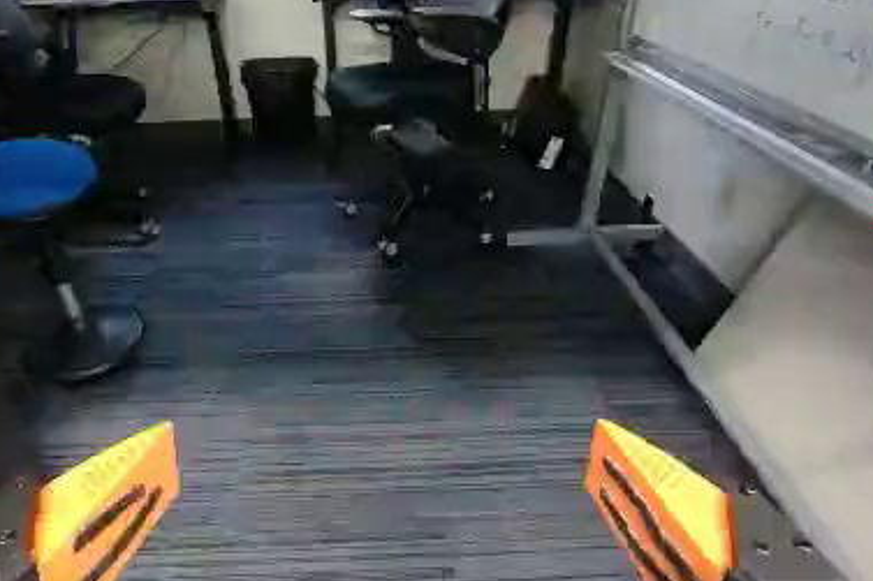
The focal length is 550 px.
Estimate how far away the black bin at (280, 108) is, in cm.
262.1
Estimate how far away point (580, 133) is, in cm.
253.7
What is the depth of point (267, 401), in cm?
140.0
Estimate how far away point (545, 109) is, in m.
2.519
